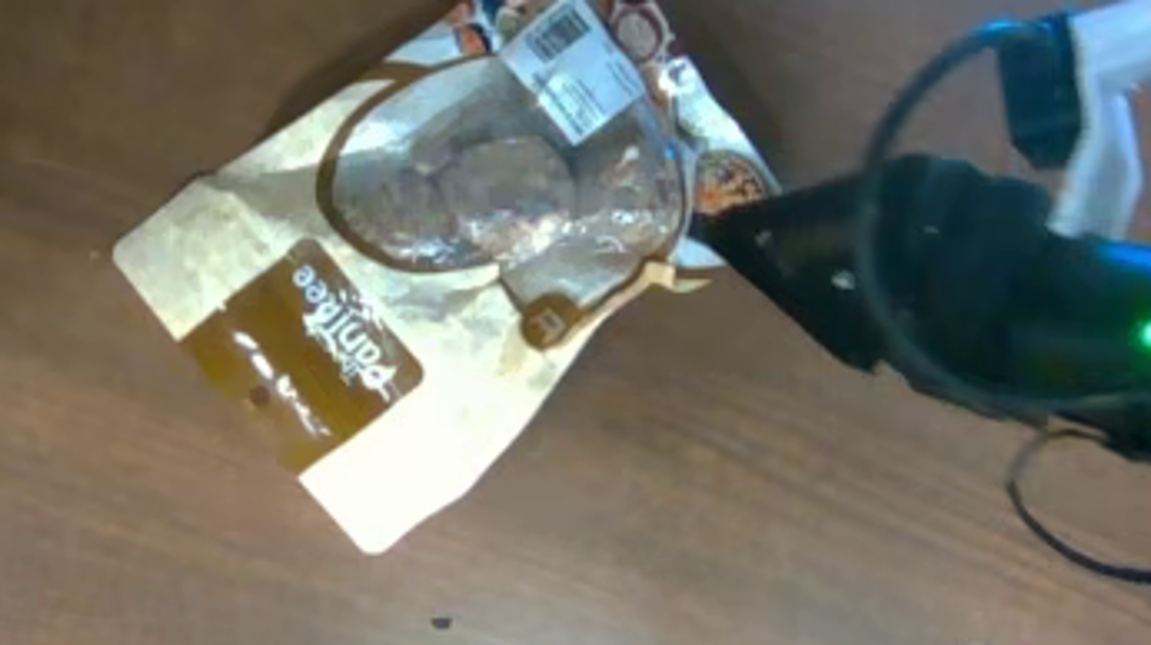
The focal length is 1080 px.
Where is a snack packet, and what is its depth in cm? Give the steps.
Location: (384, 277)
Opposite edges: (241, 401), (693, 72)
Size in pixels = √((693 − 241)² + (401 − 72)²) = 559 px
Actual size ≈ 22.1 cm
Depth = focal length × actual size / size in pixels = 1080 × 22.1 / 559 = 42.7 cm
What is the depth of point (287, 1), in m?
0.42
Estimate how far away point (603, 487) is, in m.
0.46
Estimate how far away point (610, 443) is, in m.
0.46
